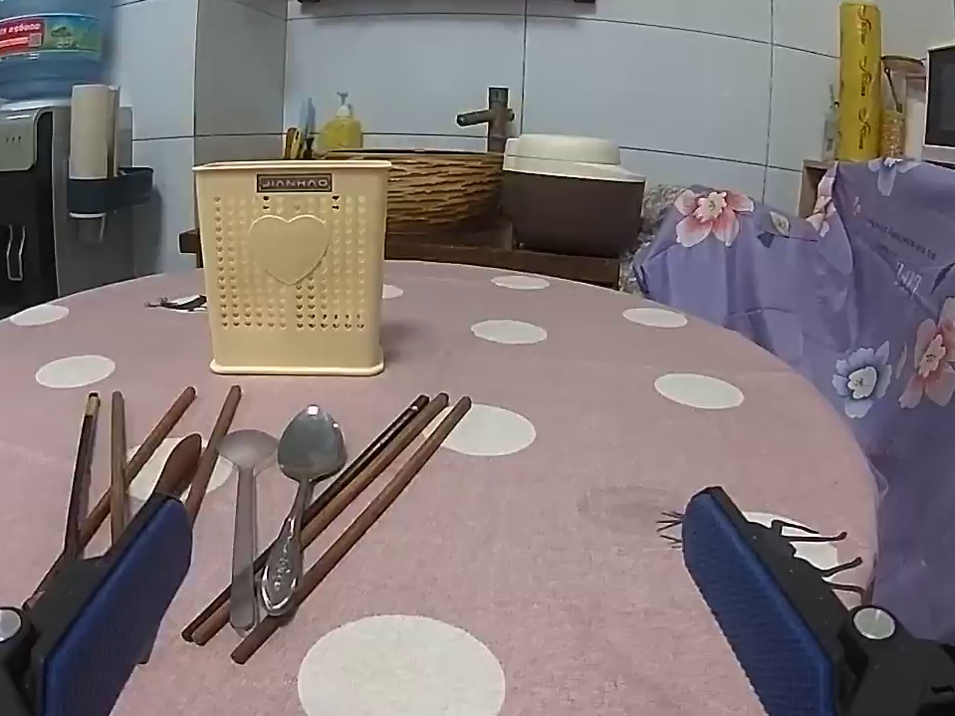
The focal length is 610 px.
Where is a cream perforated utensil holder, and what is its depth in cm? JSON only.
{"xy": [294, 236], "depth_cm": 41.6}
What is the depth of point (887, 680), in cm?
4.9
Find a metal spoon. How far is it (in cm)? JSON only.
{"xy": [311, 443], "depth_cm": 32.3}
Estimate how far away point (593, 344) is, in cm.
54.3
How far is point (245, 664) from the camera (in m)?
0.186
